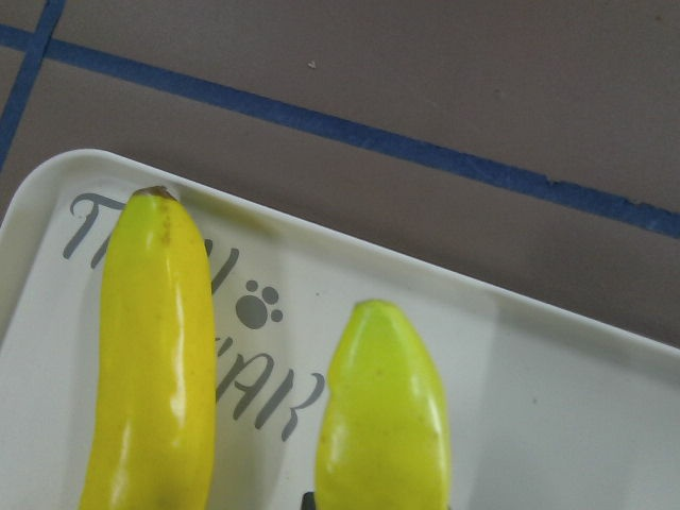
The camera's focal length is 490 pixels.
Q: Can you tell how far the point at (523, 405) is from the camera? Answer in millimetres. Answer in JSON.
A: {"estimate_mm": 186}
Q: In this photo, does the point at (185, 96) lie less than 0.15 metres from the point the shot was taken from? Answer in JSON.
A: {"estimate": false}
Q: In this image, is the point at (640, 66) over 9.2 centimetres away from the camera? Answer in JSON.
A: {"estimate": true}
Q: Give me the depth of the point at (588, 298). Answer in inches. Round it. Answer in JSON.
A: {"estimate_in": 7}
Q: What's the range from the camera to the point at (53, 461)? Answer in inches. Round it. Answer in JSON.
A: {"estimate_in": 8}
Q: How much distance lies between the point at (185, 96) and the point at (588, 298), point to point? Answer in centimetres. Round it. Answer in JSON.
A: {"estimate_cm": 19}
